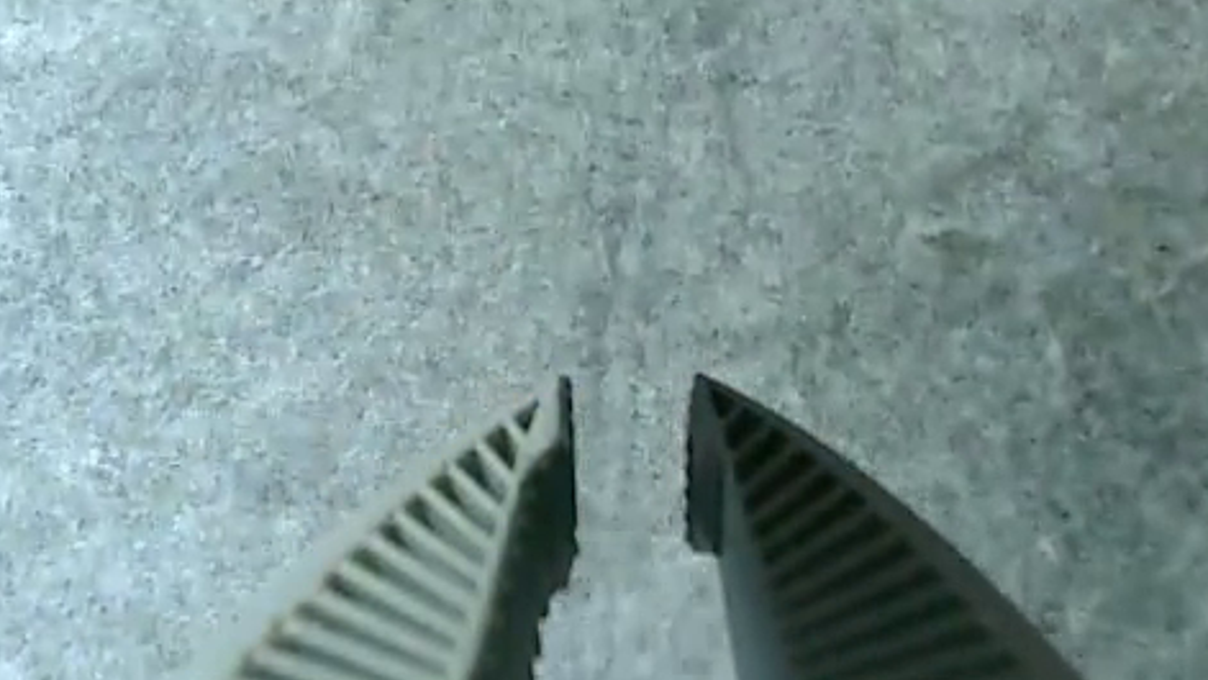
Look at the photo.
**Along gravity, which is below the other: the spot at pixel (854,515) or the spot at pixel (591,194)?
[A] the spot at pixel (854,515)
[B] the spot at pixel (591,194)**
B

